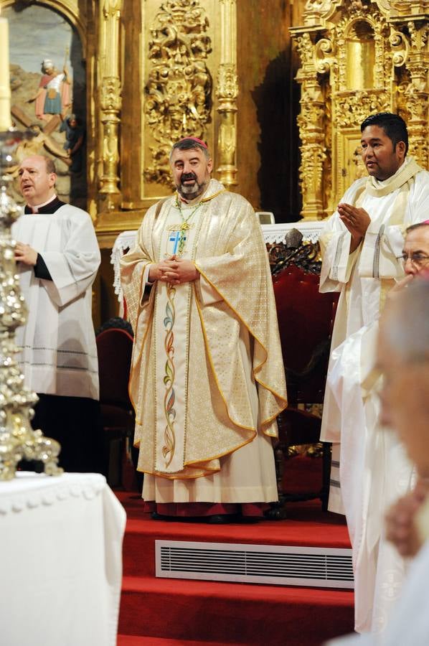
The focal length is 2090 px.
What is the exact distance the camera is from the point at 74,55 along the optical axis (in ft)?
63.2

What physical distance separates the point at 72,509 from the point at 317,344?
6.64m

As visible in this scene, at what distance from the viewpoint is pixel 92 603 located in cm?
570

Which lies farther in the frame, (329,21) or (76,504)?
(329,21)

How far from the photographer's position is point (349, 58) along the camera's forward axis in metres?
16.8

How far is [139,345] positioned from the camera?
11505mm

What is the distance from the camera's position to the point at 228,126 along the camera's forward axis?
1734 cm

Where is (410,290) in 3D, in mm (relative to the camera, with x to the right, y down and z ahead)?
(299, -50, 3194)

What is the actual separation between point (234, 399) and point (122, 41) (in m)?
7.87

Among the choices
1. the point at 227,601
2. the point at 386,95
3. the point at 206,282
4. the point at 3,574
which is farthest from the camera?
the point at 386,95

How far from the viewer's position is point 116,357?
13.9 m

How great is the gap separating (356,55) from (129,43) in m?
2.31

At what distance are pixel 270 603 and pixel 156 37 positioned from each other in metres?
9.37

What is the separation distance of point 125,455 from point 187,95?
4421 mm

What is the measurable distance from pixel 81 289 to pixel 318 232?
8.21 feet

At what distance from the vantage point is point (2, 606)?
5.24m

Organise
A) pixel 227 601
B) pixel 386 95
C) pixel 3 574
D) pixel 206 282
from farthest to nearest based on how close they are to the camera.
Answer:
1. pixel 386 95
2. pixel 206 282
3. pixel 227 601
4. pixel 3 574

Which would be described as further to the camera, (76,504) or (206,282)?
(206,282)

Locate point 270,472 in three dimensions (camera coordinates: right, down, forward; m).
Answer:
(0.29, 0.79, 11.08)

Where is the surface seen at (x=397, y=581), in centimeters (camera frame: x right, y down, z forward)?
(65, 91, 741)

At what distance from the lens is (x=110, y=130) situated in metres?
18.0

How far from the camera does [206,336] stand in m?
11.0

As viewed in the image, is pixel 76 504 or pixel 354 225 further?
pixel 354 225
